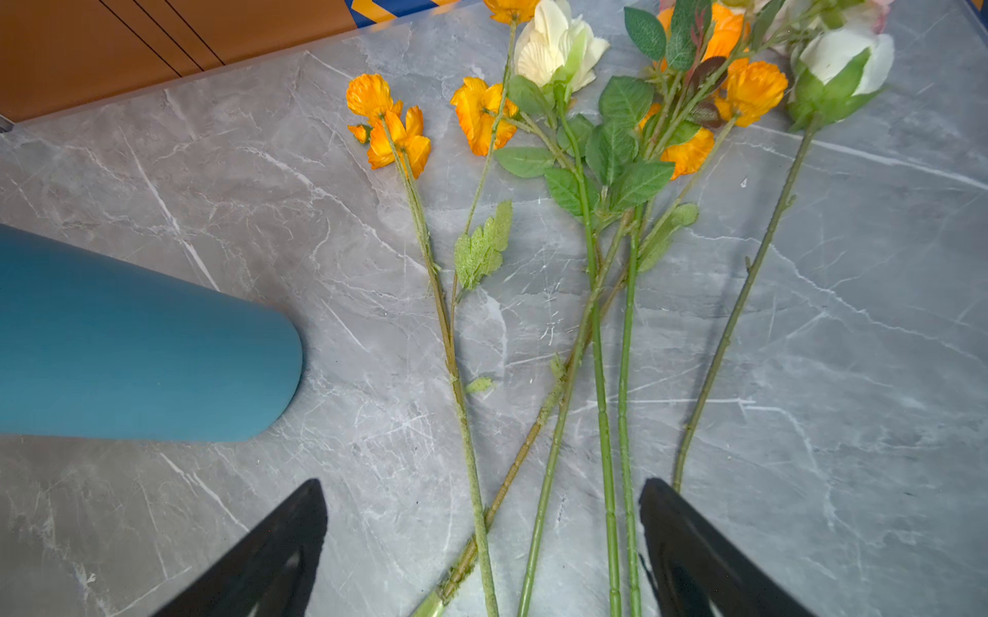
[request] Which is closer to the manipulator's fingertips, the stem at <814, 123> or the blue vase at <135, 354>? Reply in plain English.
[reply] The blue vase — that one's closer.
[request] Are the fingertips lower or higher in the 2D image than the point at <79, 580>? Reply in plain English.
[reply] In the 2D image, the fingertips appear higher than the point at <79, 580>.
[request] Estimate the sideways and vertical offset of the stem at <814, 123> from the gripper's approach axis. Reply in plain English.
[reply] You'd move 0.227 m right and 0.081 m up.
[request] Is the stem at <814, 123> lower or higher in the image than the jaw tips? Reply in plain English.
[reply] In the image, the stem at <814, 123> appears higher than the jaw tips.
